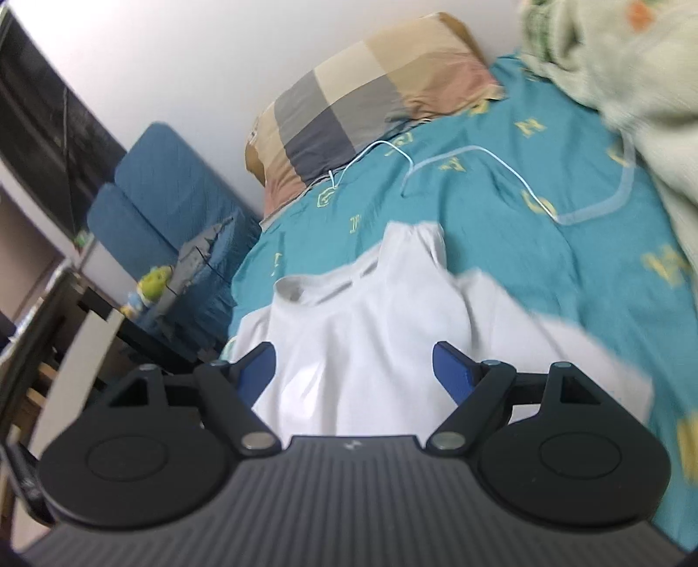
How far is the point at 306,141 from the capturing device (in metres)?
0.812

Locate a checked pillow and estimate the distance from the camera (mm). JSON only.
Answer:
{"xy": [362, 105], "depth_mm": 747}

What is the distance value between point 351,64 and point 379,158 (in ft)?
1.154

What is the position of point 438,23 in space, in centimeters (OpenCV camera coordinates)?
(23.9, -71.4, 71.4)

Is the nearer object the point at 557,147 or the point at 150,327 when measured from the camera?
the point at 557,147

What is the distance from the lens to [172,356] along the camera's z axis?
0.783 metres

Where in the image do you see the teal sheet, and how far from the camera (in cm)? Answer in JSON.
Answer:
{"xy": [567, 271], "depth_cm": 26.7}

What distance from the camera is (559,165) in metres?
0.357

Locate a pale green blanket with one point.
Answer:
(620, 79)

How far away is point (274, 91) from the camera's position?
960 millimetres

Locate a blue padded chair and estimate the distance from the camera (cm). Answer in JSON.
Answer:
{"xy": [166, 196], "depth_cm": 113.4}

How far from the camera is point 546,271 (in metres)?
0.284

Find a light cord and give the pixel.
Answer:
(515, 175)

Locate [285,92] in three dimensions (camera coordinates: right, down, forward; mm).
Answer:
(-213, -544, 868)

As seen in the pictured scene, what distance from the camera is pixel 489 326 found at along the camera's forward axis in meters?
0.257

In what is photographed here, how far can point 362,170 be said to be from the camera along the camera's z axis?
2.222 feet

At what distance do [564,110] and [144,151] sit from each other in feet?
4.461

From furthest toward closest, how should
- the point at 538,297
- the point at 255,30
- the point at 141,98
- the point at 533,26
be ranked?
1. the point at 141,98
2. the point at 255,30
3. the point at 533,26
4. the point at 538,297

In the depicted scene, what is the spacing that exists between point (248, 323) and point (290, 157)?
521 millimetres

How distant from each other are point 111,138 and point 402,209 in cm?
135.2

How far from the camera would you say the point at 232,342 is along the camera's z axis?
554 mm

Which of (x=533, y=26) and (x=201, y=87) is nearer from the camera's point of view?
(x=533, y=26)
